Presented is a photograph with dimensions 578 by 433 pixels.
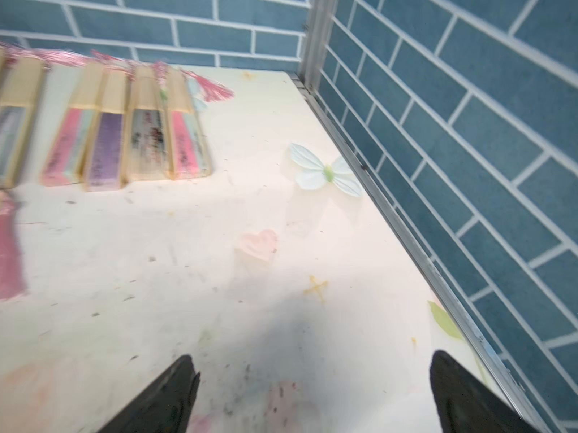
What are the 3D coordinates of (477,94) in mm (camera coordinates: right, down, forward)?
(186, -112, 230)

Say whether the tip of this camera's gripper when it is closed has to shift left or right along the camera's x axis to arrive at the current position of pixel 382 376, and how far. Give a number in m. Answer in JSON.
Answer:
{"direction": "right", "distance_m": 0.068}

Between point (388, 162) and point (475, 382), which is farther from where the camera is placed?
point (388, 162)

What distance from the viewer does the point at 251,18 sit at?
0.41 metres

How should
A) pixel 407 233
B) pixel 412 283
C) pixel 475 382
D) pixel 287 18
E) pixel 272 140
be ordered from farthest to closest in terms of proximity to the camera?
pixel 287 18
pixel 272 140
pixel 407 233
pixel 412 283
pixel 475 382

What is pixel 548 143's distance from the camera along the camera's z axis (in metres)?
0.19

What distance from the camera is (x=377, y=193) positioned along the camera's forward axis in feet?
1.09

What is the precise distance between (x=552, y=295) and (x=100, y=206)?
409mm

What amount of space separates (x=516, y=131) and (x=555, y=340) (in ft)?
0.59

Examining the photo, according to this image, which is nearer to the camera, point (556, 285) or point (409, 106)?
point (556, 285)

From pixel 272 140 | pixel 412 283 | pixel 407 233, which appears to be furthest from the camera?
pixel 272 140

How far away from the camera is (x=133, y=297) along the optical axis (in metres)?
0.19

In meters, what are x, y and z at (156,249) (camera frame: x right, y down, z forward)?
(-0.112, 0.026, 0.216)

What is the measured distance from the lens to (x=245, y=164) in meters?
0.30

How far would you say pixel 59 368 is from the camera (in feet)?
0.52

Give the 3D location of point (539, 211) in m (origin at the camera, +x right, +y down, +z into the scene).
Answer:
(0.220, -0.004, 0.198)

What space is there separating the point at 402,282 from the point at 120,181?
0.985 feet

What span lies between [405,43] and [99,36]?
0.42 metres

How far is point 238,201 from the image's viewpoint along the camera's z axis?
265mm

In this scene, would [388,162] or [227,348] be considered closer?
[227,348]

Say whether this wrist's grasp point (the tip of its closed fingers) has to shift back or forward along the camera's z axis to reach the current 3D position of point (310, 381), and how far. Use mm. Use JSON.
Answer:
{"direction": "forward", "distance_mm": 83}

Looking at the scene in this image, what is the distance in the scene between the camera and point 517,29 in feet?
0.65

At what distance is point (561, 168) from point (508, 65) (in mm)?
95

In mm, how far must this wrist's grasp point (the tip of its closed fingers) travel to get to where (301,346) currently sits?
105

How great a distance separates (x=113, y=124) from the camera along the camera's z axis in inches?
11.28

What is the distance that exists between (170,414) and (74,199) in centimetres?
22.5

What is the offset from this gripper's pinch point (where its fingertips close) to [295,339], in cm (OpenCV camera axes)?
(-0.2, 3.9, 9.9)
